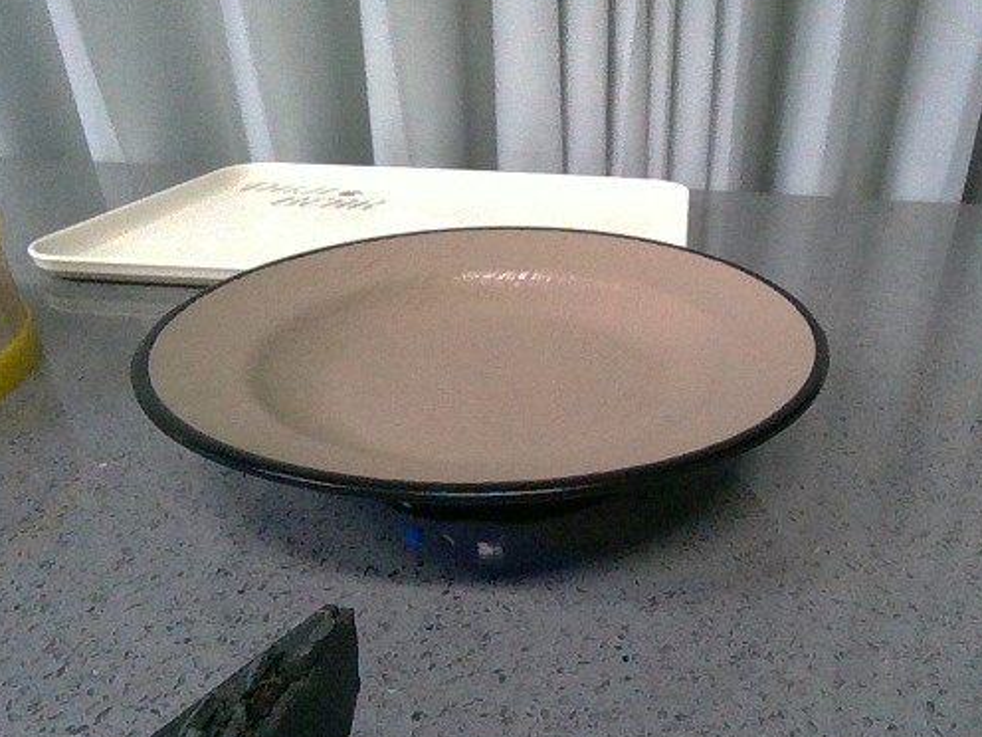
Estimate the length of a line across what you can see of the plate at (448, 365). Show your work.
True span ≈ 20.4 cm
Opposite edges: (133, 367), (826, 367)
Span in the image = 826 − 133 = 693 px
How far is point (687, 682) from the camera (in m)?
0.195
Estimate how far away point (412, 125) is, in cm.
67.5
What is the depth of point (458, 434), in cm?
26.9
